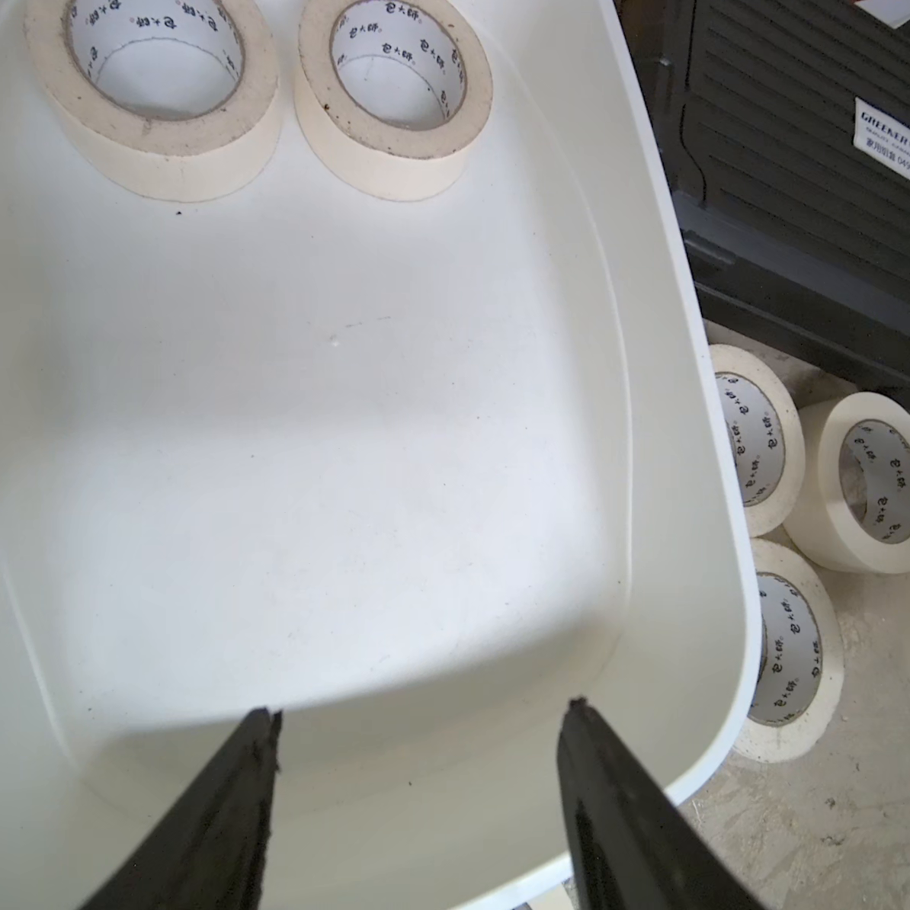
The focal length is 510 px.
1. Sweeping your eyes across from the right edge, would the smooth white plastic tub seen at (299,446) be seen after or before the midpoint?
after
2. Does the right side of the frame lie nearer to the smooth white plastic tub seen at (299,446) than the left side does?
no
